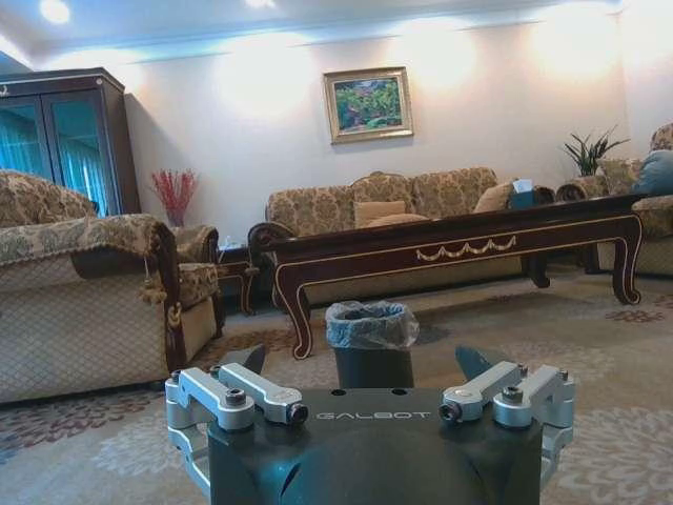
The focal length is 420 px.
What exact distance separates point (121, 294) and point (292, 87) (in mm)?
2910

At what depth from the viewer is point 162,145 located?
12.263 feet

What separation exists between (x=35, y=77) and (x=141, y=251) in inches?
112.97

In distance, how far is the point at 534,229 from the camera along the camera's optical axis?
1830 mm

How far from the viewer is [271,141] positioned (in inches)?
150.53

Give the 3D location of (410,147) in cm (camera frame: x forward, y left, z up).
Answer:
(393.7, -68.6, 105.1)

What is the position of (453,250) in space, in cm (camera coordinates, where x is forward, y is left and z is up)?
(180.3, -50.1, 3.2)

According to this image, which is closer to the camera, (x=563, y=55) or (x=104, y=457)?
(x=104, y=457)

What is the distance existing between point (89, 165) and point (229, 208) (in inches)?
45.84

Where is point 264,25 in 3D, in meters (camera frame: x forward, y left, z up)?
(3.769, 0.679, 2.132)

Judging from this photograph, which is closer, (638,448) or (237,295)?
(638,448)

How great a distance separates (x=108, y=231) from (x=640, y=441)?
5.091 feet

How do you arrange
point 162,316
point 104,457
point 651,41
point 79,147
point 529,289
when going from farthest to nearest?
point 651,41
point 79,147
point 529,289
point 162,316
point 104,457

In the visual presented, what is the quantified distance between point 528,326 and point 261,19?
3.482 metres

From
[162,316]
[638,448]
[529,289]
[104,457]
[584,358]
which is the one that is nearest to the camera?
[638,448]

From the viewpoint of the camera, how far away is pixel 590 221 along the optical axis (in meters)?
1.853

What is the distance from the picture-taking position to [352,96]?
12.691ft

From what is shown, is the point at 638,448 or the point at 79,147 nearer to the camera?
the point at 638,448

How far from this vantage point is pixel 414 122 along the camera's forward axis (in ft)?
12.905

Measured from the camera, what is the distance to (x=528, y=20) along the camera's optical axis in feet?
13.141

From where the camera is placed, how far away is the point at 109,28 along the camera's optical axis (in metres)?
3.528

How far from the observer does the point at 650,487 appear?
27.19 inches

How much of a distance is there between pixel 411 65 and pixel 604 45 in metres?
1.972
